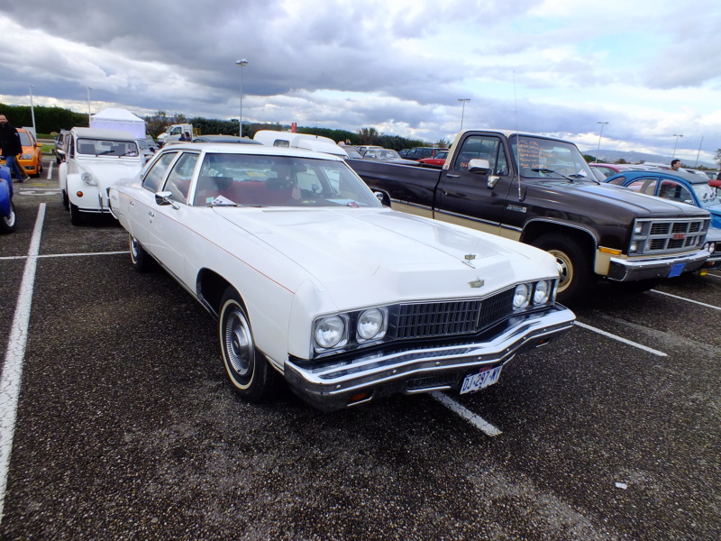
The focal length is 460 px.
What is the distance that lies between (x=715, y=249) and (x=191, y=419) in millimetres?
7155

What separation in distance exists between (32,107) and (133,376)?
163 feet

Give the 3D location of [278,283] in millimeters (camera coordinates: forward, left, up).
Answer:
(2209, 396, -63)

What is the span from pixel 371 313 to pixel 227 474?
108cm

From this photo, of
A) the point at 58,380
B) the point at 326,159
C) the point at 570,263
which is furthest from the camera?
the point at 570,263

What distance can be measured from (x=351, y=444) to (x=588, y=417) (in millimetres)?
1638

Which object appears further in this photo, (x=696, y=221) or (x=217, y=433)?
(x=696, y=221)

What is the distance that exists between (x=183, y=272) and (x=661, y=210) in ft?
15.5

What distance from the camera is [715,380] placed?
12.2 ft

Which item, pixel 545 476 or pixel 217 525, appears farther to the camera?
pixel 545 476

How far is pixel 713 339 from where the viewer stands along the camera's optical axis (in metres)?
4.64

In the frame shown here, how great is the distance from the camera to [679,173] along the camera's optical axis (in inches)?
301

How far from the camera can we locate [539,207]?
5.14 meters

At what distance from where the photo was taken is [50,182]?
13789 millimetres

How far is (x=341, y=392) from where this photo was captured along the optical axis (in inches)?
80.9

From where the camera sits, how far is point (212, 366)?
335cm

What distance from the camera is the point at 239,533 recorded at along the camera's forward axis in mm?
1940

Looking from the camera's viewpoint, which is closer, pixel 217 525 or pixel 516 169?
pixel 217 525

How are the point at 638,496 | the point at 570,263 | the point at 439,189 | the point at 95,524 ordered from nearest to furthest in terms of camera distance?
the point at 95,524, the point at 638,496, the point at 570,263, the point at 439,189

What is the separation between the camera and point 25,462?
2262mm

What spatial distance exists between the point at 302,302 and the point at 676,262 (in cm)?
466

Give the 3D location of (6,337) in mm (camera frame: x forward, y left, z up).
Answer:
(3543, 2753, -523)

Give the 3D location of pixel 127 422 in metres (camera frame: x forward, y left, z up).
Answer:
(2.62, 1.34, -0.87)
